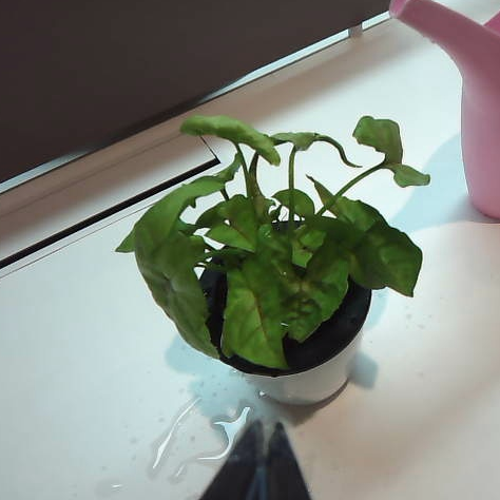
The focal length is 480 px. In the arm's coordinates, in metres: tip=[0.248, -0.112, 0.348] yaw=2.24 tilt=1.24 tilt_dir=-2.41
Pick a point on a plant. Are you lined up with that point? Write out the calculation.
Plant: pixel (287, 272)
Spot straight below the gripper: below the image
Gap right in the image ≈ -0.027 m
Gap up in the image ≈ 0.136 m
Image right, in the arm's axes = (cos(yaw), sin(yaw)) = (cos(2.24), sin(2.24)) = (-0.620, 0.784)
Image up, in the arm's axes = (-sin(yaw), cos(yaw)) = (-0.784, -0.620)
Move = gap right × image right + gap up × image up = -0.027 × (-0.620, 0.784) + 0.136 × (-0.784, -0.620) = (-0.090, -0.105) m
Target = tip + move = (0.248, -0.112) + (-0.090, -0.105) = (0.158, -0.217) m
Distance to move = √((-0.090)² + (-0.105)²) = 0.138 m
Lined up (within 0.02 m)? 0.138 ≥ 0.02, so no
